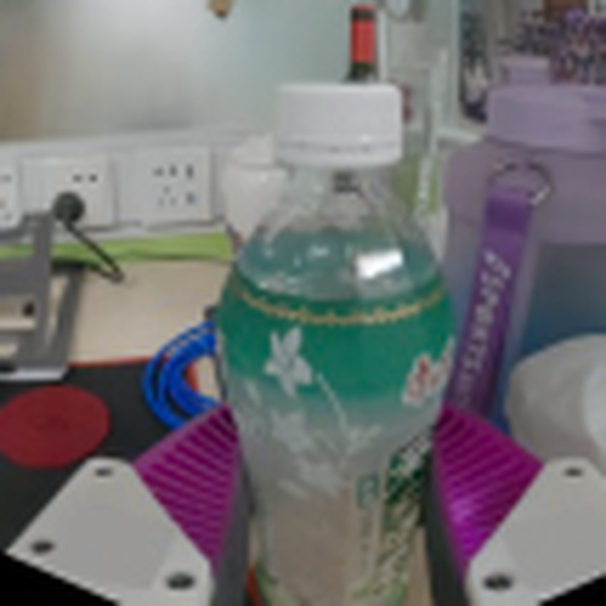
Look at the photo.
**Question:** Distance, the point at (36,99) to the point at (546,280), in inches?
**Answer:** 21.4 inches

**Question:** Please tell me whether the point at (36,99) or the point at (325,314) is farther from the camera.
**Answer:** the point at (36,99)

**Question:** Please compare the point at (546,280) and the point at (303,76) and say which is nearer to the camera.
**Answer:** the point at (546,280)

